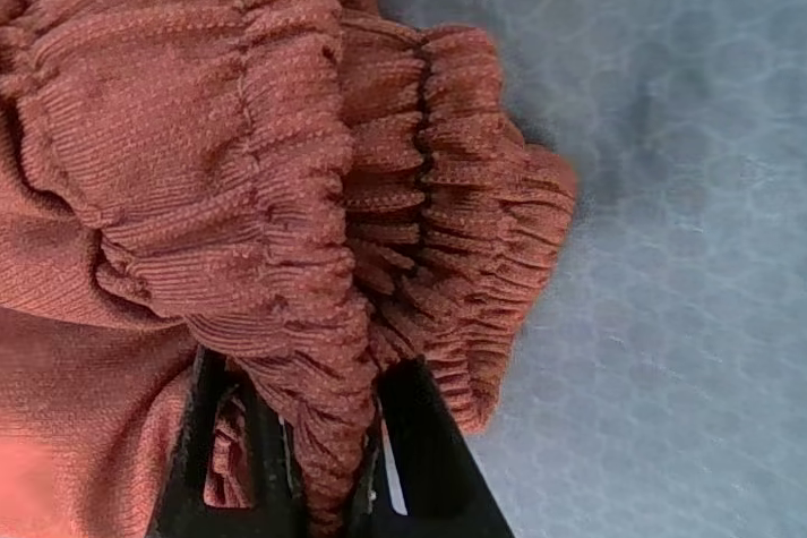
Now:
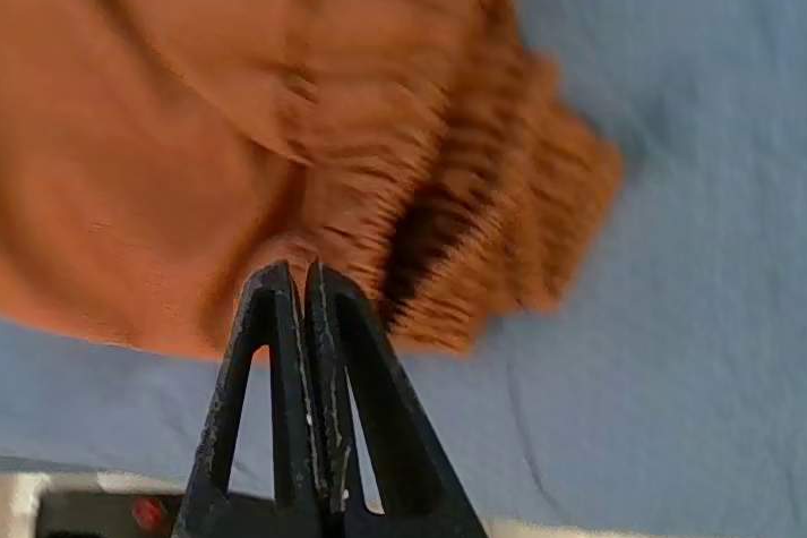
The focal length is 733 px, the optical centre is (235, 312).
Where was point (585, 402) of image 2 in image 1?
[544, 517]
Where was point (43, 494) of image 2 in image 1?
hidden
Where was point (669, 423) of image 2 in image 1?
out of view
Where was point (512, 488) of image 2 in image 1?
out of view
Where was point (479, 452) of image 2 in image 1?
out of view
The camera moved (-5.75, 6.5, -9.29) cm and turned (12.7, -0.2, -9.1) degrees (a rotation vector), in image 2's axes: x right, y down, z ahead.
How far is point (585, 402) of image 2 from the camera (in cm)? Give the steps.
In image 1: (544, 517)
Lens distortion: small
With the camera's turn undone = (544, 517) rotated by (-12.7, 0.2, 9.1) degrees = (525, 761)
Shift in y = 761 - 402 = 359 px
Pixels from centre = 761 - 312 = 449 px
Depth = (focal length * move down - pixels from centre * move ahead) / shift = (733 * 6.5 - 449 * (-9.29)) / 359 = (4764.5 - (-4171.21)) / 359 = 8935.71 / 359 = 24.9 cm
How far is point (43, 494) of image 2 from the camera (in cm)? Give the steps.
In image 1: hidden, so can't triangulate
Estimated depth: about 79.5 cm
